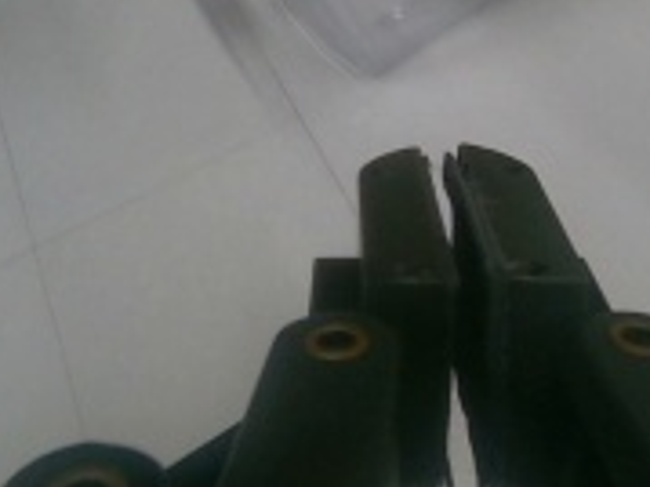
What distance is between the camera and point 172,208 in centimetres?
24.8

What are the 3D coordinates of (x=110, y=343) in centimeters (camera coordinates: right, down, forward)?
(-6.0, 2.8, 23.0)

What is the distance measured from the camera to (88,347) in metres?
0.231

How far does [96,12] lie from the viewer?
0.978 feet

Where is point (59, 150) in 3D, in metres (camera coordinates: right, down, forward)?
(-0.089, -0.032, 0.269)

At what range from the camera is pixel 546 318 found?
7.7 centimetres

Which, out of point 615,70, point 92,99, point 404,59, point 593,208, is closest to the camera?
point 593,208

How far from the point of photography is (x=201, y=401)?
8.49 inches

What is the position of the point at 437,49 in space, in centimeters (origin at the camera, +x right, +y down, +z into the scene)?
(3.7, -6.4, 25.6)

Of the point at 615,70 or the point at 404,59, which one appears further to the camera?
the point at 404,59

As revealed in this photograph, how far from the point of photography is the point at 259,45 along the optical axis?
0.273 meters

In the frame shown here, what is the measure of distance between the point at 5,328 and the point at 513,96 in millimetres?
168

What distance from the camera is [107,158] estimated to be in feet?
0.863

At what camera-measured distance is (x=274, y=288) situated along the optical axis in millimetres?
227

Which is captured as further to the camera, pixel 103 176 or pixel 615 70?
pixel 103 176

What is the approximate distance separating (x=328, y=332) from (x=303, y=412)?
12mm

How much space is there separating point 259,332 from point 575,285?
0.153 meters

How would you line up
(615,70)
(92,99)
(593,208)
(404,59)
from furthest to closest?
(92,99) > (404,59) > (615,70) > (593,208)

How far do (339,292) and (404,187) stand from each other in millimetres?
20

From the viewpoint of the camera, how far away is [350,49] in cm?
25.2

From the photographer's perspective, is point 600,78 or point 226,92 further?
point 226,92

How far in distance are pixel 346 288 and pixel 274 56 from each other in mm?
194
